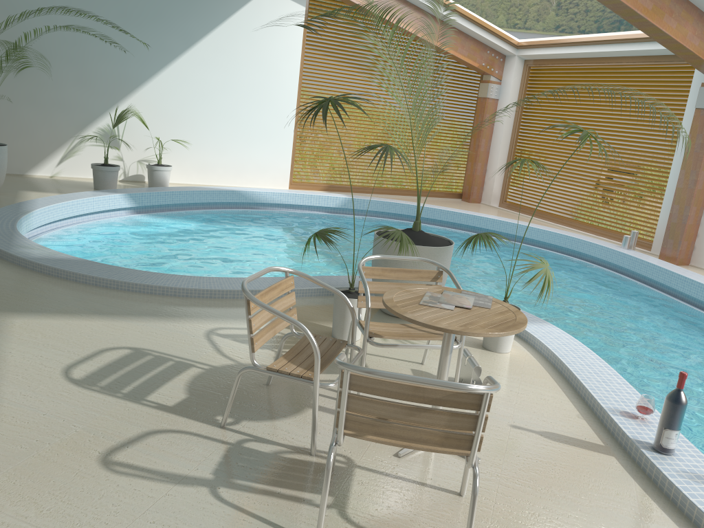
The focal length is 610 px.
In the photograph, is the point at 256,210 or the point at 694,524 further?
the point at 256,210

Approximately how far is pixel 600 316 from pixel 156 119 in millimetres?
7584

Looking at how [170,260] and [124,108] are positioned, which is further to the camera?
[124,108]

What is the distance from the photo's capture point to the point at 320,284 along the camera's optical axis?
331cm

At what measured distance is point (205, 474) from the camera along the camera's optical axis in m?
2.62

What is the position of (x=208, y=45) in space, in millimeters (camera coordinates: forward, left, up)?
(10259, 2412, 3684)

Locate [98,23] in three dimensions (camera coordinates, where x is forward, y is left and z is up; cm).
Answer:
(948, 394, 374)

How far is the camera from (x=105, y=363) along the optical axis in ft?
11.6

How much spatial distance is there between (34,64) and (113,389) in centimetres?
790

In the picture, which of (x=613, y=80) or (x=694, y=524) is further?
(x=613, y=80)

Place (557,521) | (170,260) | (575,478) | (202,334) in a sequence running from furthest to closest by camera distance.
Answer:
(170,260), (202,334), (575,478), (557,521)

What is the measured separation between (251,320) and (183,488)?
2.55ft

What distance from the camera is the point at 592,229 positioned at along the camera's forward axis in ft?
35.3

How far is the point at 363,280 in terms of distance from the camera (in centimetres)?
352

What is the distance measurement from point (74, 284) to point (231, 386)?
6.93ft

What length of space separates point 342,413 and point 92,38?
9.24 m

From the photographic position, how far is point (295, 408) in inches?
129

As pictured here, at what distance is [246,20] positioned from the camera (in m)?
10.4

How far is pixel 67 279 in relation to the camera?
491 centimetres

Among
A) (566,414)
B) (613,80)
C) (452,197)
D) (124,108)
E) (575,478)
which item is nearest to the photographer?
(575,478)

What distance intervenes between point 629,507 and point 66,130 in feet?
31.5

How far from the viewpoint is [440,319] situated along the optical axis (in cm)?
276

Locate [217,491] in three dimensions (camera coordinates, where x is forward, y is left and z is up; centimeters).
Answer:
(252, 55, -94)
